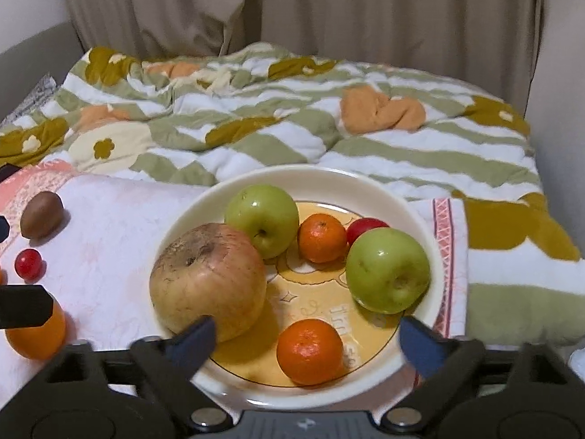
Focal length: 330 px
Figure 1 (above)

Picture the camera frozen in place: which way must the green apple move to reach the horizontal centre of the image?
left

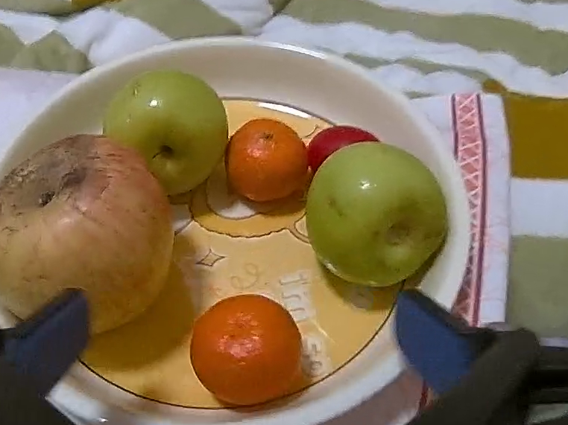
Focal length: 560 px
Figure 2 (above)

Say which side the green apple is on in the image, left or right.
right

